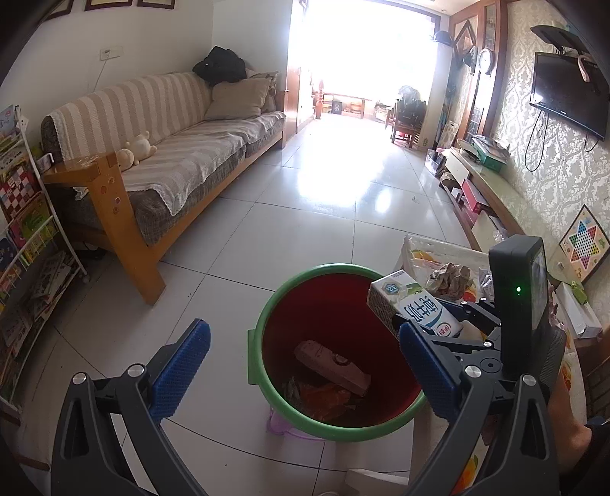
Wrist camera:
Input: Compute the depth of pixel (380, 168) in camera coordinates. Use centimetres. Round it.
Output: 192 cm
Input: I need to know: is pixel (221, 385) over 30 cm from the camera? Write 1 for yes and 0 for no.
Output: 1
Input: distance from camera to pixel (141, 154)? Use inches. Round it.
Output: 33 in
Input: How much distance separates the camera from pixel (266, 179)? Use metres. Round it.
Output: 1.54 m
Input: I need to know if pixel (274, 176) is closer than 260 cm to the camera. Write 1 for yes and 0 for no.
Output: 1
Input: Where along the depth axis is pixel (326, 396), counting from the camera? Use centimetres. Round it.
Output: 38 cm
